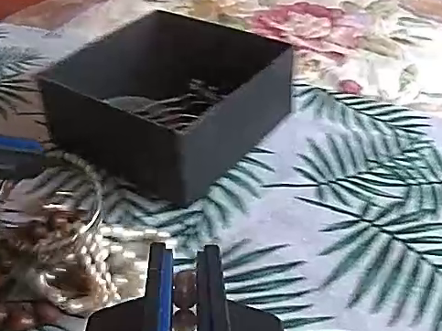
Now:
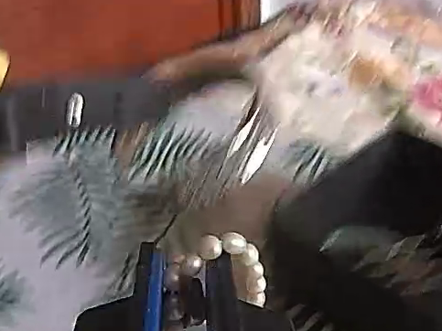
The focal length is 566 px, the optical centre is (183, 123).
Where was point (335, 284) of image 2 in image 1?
[87, 122]
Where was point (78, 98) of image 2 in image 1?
moved
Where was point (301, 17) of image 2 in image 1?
out of view
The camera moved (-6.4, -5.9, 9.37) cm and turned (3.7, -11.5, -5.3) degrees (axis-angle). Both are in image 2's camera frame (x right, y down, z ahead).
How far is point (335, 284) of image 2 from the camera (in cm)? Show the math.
In image 1: (87, 122)
Lens distortion: too large to triangulate
Estimated depth: about 26.2 cm
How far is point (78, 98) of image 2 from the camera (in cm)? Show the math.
In image 1: it moved, so can't triangulate
Estimated depth: about 17.7 cm
